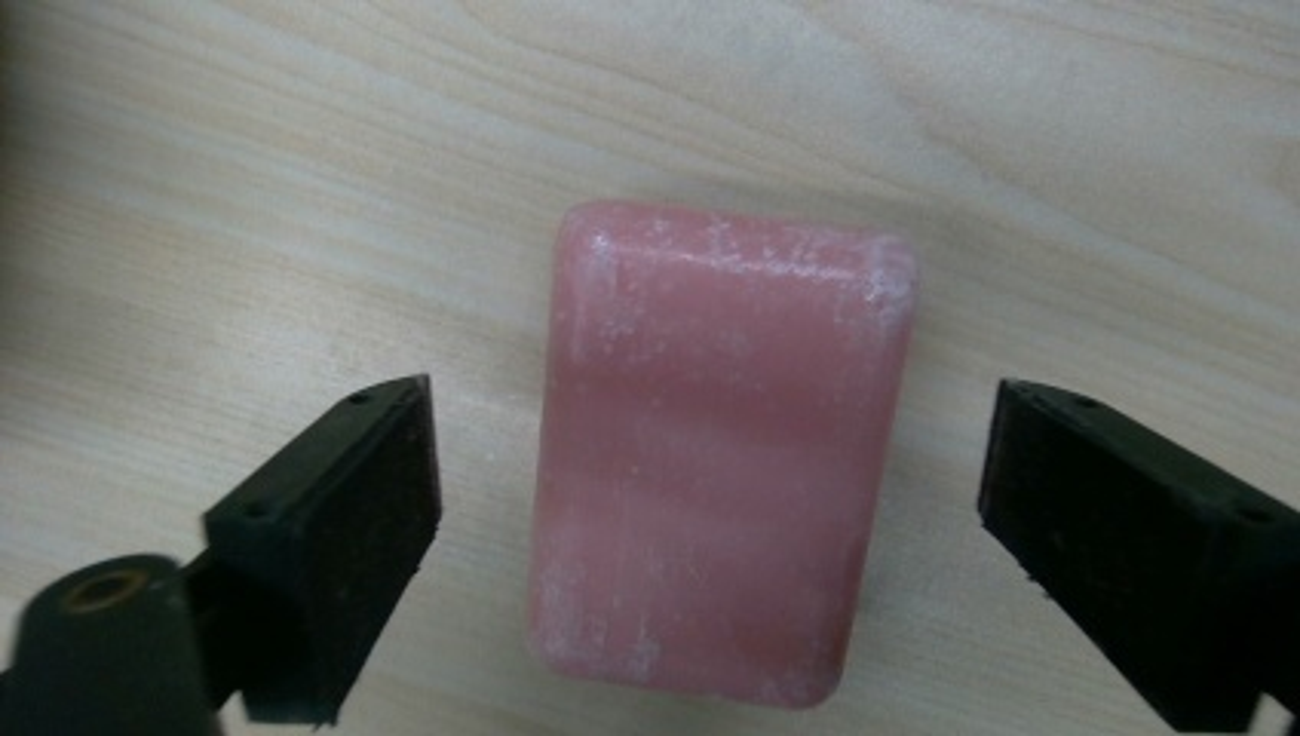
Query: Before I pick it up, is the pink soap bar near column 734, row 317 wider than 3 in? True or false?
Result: False.
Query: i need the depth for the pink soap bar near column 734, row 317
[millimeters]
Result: Depth: 93 mm.
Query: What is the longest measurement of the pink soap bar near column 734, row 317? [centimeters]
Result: Estimated 7.3 cm.
